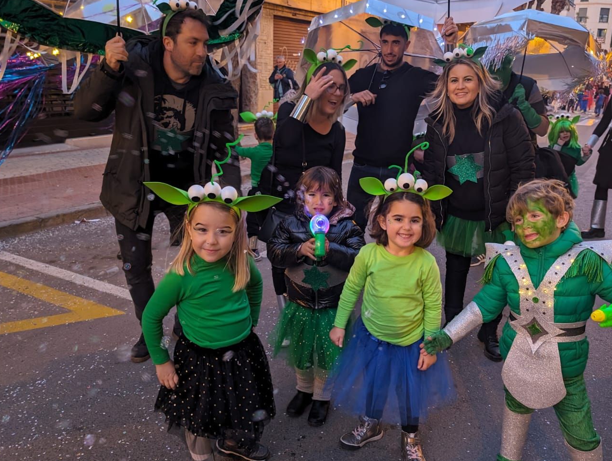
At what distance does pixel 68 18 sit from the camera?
274cm

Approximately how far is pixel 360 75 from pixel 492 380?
2.16m

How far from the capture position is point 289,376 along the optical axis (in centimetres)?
311

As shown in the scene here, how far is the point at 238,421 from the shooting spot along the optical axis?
83.9 inches

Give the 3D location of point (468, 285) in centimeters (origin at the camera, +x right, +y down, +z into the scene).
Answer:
(141, 48, 453)

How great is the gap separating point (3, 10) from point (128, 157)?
0.92m

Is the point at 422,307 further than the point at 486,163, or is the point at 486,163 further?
the point at 486,163

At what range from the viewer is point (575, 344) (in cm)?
203

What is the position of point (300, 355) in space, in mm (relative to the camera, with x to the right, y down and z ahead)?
(-28, 623, 2627)

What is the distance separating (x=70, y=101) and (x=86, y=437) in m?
8.66

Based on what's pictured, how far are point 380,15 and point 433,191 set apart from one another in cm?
167

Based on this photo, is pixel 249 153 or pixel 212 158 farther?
pixel 249 153

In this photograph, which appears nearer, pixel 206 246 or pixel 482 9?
pixel 206 246

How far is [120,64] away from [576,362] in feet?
7.91

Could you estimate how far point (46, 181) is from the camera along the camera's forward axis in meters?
7.48

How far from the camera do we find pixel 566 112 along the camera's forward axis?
5.75 meters

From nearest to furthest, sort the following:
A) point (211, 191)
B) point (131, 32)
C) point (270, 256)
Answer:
1. point (211, 191)
2. point (270, 256)
3. point (131, 32)

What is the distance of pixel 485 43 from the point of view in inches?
165

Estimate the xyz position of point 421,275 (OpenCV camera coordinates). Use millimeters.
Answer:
(506, 195, 2292)

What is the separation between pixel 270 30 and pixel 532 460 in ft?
45.5

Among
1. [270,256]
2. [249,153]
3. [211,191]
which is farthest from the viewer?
[249,153]

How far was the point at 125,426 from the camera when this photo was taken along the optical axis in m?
2.63

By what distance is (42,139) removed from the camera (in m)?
9.91
